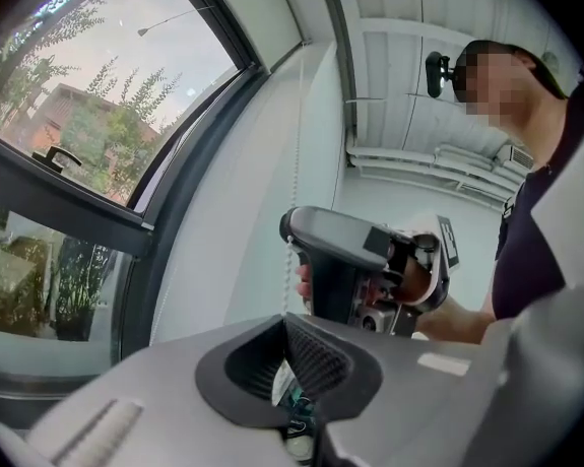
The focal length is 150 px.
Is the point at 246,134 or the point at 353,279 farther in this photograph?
the point at 246,134

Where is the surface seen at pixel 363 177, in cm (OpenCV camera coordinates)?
(94.5, -75.3, 189.6)

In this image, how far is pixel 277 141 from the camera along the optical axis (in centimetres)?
31.4

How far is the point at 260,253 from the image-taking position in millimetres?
284

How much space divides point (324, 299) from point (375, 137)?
2.255m

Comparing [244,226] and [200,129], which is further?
[200,129]

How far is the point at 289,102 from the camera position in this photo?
37.1 cm

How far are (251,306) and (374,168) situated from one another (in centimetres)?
218.7

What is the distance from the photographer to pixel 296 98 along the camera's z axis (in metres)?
0.368

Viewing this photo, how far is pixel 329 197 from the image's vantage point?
908mm

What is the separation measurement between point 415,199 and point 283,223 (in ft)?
7.357

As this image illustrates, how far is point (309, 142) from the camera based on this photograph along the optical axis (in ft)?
1.458

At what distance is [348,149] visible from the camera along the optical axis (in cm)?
157.1

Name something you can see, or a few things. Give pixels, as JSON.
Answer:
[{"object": "chain", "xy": [287, 279]}]

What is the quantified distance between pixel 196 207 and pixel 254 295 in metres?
0.251

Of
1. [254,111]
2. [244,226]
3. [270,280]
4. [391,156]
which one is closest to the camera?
[244,226]

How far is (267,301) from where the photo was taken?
1.125 ft

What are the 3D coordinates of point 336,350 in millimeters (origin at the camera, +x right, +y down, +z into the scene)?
(21, 52, 57)
